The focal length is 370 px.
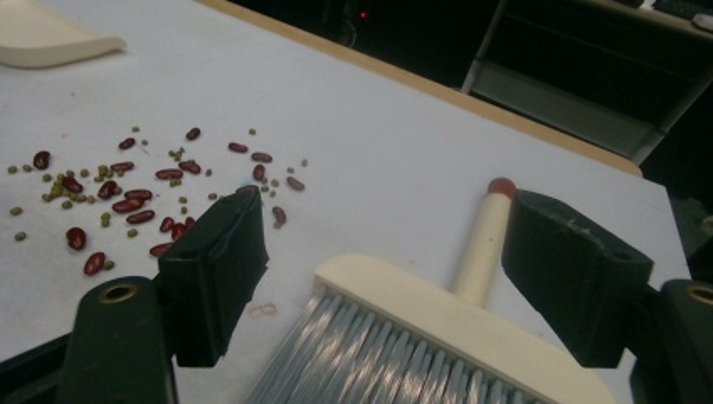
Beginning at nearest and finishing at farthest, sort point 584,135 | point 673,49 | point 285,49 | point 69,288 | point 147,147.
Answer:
point 69,288 < point 147,147 < point 285,49 < point 673,49 < point 584,135

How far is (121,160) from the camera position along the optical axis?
258 millimetres

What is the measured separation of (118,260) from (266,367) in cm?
10.3

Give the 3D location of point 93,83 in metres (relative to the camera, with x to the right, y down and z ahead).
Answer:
(-0.235, -0.106, 0.325)

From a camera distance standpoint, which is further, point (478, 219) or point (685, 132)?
point (685, 132)

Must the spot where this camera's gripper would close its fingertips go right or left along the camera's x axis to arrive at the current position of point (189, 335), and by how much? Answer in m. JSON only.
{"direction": "left", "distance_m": 0.040}

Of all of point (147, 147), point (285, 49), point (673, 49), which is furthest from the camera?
point (673, 49)

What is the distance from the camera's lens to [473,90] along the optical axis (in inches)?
65.62

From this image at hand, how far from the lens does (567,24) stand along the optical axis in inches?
53.41

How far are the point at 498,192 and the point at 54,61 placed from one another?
410 millimetres

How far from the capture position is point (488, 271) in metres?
0.25

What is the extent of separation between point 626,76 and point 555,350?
1.56 meters

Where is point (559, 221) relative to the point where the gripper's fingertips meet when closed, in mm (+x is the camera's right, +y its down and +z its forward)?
(35, -2, -34)

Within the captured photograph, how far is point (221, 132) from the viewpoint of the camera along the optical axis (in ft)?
1.01

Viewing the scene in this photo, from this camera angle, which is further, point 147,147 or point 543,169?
point 543,169

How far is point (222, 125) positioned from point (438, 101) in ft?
0.83

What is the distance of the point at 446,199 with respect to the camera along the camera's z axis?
0.30 meters

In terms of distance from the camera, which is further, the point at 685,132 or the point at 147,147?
the point at 685,132

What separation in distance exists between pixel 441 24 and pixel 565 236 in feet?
5.92

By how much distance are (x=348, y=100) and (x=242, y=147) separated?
15.0 centimetres

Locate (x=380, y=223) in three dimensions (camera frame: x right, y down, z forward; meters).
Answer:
(0.018, 0.015, 0.264)

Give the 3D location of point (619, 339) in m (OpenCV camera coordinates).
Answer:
(0.050, 0.026, 0.069)

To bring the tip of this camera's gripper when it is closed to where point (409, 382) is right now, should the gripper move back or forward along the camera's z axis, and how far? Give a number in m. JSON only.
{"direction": "forward", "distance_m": 0.069}

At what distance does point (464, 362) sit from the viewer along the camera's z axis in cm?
19.4

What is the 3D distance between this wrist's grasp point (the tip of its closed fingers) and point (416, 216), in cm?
16.9

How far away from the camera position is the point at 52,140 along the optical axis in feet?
0.85

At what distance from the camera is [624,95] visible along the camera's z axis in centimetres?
139.2
